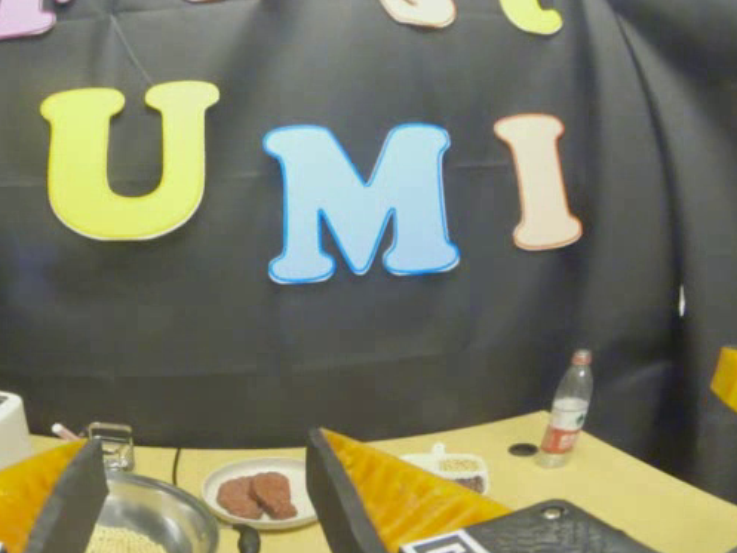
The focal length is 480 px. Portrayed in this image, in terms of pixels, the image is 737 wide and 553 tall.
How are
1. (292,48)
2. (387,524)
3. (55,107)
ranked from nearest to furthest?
(387,524) < (55,107) < (292,48)

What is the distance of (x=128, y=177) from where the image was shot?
0.762 meters

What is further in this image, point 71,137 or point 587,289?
point 587,289

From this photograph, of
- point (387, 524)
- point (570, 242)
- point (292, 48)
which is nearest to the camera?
point (387, 524)

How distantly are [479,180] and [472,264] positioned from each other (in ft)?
0.649

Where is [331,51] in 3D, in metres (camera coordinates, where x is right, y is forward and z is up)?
(-0.050, 0.867, 0.514)

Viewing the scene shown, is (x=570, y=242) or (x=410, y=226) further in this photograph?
(x=570, y=242)

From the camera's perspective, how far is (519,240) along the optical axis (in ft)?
3.303

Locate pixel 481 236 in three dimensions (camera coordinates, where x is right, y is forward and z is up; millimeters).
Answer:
(241, 983, 87)

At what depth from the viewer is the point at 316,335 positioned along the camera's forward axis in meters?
0.895

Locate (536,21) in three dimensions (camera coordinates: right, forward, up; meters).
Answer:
(0.498, 1.026, 0.696)

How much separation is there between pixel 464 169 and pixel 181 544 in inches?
35.02

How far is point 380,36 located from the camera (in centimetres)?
89.8

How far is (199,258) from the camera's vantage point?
810 millimetres

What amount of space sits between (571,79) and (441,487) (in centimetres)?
122.9

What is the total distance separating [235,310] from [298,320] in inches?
4.79

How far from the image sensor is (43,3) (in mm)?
678

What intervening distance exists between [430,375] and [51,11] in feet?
3.927

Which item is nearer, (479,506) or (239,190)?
(479,506)

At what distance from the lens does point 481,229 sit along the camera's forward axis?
0.982 meters

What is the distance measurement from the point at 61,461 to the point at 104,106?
84.3 centimetres

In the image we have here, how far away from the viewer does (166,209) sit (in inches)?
30.67

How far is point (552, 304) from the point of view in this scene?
1041 millimetres
